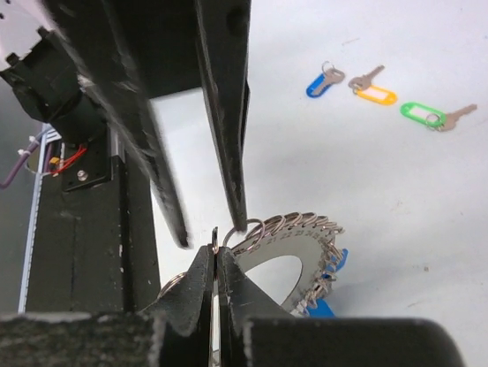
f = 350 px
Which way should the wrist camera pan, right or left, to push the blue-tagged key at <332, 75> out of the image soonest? Left
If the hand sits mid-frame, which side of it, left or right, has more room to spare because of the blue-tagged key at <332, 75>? Left
